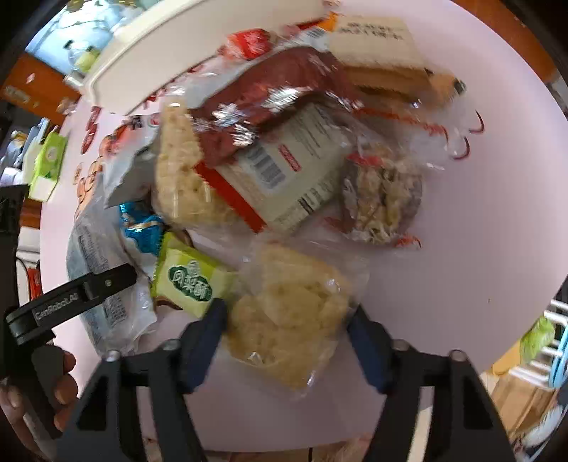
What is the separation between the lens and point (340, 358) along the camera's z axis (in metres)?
0.118

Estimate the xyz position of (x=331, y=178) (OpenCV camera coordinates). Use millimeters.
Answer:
(24, -33, 103)

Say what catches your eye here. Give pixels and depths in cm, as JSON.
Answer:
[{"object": "rice cracker pack", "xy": [287, 320], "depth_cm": 9.7}, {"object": "worktop", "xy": [461, 248], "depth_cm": 10.7}]

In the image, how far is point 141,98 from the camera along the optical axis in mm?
176

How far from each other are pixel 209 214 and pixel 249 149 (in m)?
0.040

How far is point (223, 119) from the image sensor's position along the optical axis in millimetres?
79

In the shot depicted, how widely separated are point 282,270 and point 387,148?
0.080 m

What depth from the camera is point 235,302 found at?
0.108m

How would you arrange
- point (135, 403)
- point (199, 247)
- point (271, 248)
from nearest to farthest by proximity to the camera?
1. point (135, 403)
2. point (271, 248)
3. point (199, 247)

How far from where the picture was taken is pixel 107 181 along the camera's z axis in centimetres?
10.3

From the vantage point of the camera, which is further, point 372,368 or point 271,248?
point 271,248

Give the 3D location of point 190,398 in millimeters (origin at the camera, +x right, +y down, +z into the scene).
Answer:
(-80, 130, 137)

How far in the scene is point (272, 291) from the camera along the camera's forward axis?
3.98 inches

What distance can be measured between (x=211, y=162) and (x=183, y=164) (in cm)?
2.9

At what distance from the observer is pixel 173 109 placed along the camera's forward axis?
0.095 m

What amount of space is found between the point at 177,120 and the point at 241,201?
0.065 metres

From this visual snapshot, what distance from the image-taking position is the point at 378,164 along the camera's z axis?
0.296ft

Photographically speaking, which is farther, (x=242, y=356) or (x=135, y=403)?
(x=242, y=356)
